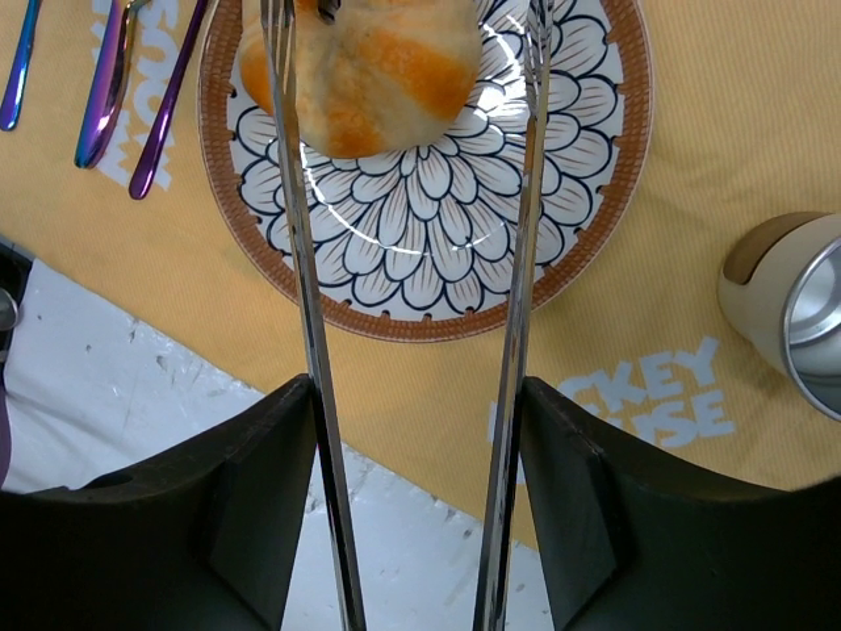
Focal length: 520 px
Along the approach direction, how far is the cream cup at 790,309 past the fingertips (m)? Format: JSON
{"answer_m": 0.033}

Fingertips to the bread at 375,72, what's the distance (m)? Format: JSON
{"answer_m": 0.128}

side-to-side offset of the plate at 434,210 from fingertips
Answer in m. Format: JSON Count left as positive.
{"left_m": -0.008}

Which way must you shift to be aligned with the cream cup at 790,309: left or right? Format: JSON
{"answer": "right"}

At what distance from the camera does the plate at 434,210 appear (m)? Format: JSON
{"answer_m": 0.262}

